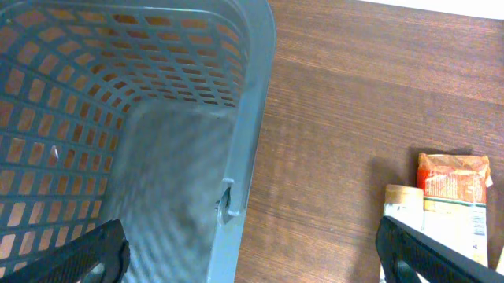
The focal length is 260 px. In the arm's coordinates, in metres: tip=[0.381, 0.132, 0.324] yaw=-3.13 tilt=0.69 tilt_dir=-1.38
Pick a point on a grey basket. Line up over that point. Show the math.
Grey basket: pixel (248, 157)
Where the gripper would land: (281, 207)
Gap right in the image ≈ -0.008 m
Gap up in the image ≈ 0.035 m
Image right, in the arm's axes = (cos(yaw), sin(yaw)) = (cos(-3.13), sin(-3.13)) = (-1.000, -0.012)
Image up, in the arm's axes = (-sin(yaw), cos(yaw)) = (0.012, -1.000)
Move = gap right × image right + gap up × image up = -0.008 × (-1.000, -0.012) + 0.035 × (0.012, -1.000) = (0.008, -0.035) m
New position = tip + move = (0.381, 0.132) + (0.008, -0.035) = (0.389, 0.097) m
Length of the move = √(0.008² + (-0.035)²) = 0.036 m
Lined up to begin with (within 0.02 m)? 0.036 ≥ 0.02, so no
